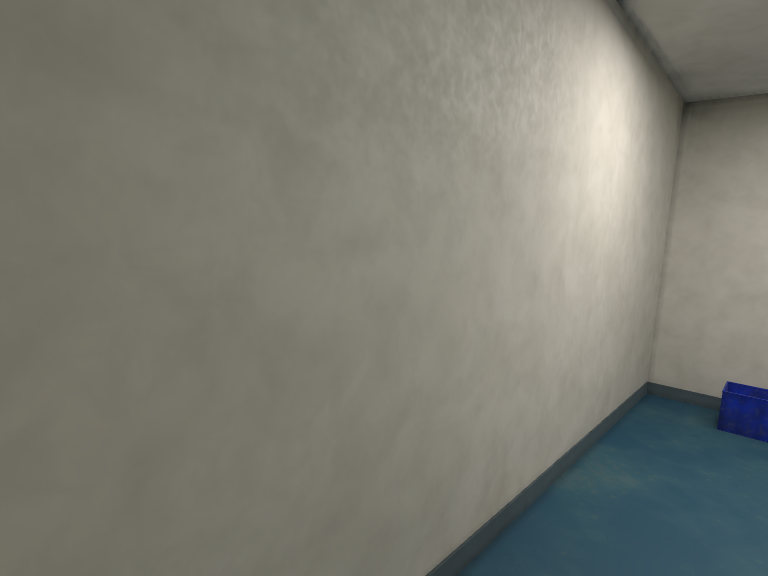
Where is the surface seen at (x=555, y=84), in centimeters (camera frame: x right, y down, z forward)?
(79.1, -93.8, 216.3)

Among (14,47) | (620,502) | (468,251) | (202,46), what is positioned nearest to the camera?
(14,47)

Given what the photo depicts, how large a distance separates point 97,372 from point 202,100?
0.547 m

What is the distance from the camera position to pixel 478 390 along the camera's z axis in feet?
6.408

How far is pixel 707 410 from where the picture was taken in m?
4.280

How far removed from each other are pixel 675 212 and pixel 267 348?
4.600 m

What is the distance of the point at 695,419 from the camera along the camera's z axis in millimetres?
4029

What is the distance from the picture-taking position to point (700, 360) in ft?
14.361

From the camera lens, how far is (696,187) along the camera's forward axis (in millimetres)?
4335

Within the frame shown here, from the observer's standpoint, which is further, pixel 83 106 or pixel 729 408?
pixel 729 408

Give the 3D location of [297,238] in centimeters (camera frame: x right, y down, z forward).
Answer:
(-21.0, -12.0, 113.8)

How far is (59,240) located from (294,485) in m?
0.810

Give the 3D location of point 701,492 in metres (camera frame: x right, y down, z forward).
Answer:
(1.896, 1.221, 2.802)

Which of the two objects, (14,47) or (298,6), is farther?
(298,6)

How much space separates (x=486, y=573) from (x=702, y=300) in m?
3.606

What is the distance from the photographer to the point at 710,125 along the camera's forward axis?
4245 millimetres

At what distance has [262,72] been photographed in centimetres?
101.2

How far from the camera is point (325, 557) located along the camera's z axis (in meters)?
1.357

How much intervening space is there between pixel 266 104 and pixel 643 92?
10.599ft

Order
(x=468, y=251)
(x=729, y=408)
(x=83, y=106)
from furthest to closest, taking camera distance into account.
(x=729, y=408) → (x=468, y=251) → (x=83, y=106)

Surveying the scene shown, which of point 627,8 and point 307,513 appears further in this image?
point 627,8

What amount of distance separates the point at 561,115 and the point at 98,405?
2.227m

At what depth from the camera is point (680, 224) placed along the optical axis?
443.1cm
